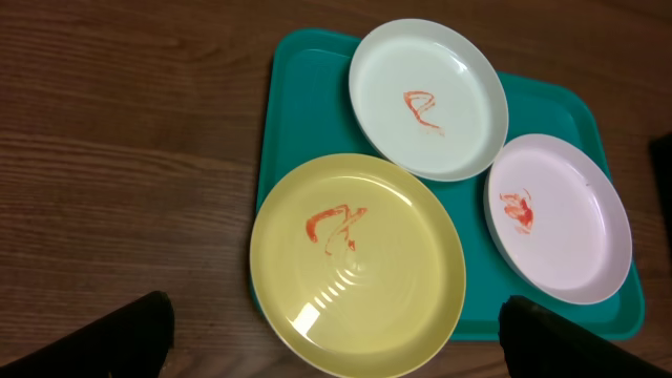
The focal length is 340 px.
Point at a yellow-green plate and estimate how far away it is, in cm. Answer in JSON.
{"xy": [358, 258], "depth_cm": 29.4}
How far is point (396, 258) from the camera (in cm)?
30.3
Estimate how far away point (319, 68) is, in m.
0.362
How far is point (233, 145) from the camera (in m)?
0.311
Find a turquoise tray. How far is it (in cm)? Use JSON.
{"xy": [311, 131], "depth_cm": 33.5}
